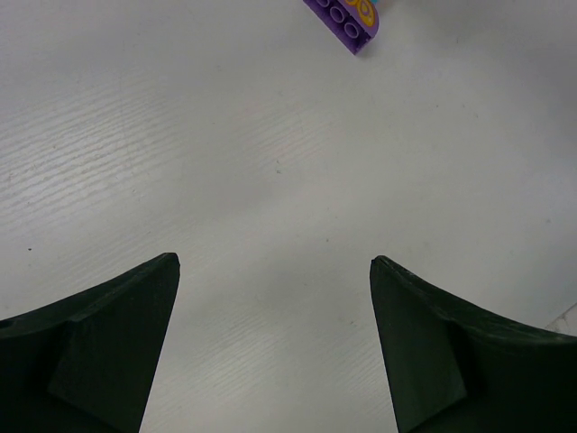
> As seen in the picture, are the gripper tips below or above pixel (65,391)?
above
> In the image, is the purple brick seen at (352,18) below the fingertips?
no
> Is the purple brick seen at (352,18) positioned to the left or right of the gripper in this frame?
right
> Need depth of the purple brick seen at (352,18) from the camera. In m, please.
0.258
